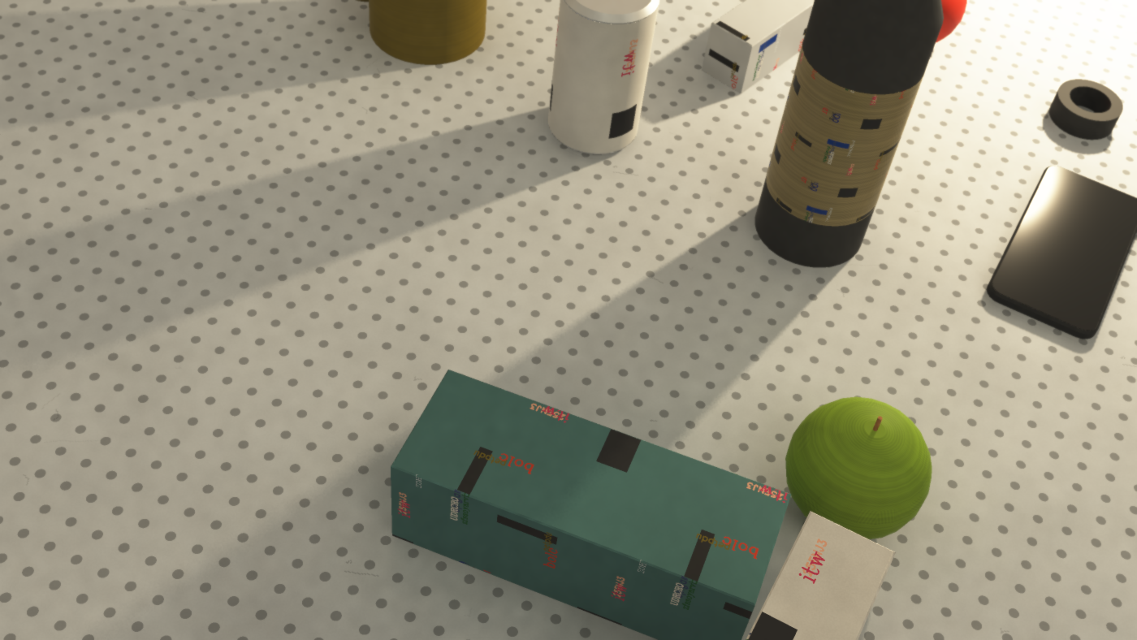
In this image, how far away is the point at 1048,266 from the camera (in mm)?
897

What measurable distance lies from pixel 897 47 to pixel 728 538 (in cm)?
30.2

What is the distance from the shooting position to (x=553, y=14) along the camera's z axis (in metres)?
1.050

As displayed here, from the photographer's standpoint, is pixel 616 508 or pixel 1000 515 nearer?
pixel 616 508

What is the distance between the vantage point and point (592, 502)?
0.667m

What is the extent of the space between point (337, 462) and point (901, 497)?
0.315 m

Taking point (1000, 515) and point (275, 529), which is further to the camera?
point (1000, 515)

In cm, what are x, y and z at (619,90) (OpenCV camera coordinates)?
(3.5, -15.7, 89.7)

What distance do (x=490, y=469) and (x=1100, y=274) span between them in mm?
475

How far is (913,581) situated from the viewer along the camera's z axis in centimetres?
73.3

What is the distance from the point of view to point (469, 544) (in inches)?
27.44

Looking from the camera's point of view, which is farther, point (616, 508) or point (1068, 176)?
point (1068, 176)

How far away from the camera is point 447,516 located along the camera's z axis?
684 millimetres

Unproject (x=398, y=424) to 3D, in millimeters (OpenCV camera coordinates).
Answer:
(-100, 62, 772)

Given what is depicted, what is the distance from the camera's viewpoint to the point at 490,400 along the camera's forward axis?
704mm

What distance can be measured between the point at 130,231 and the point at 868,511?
1.636ft

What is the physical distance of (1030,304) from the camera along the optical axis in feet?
2.860

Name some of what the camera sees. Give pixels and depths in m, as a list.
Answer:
- box (585, 513): 0.662 m
